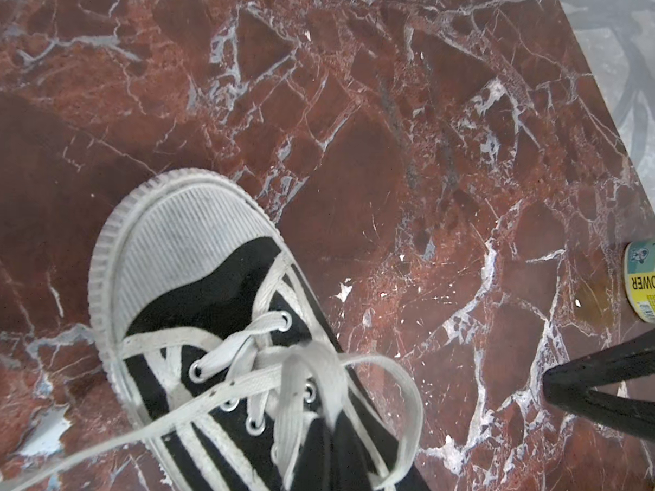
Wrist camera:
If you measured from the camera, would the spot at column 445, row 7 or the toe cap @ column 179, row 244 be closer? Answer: the toe cap @ column 179, row 244
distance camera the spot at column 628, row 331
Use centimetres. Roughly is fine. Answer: 37 cm
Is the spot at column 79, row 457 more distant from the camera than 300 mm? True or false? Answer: false
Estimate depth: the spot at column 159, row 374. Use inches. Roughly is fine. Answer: 6 in
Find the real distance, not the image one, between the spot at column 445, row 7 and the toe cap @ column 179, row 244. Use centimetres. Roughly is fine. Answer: 30 cm
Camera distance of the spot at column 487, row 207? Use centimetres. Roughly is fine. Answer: 30 cm
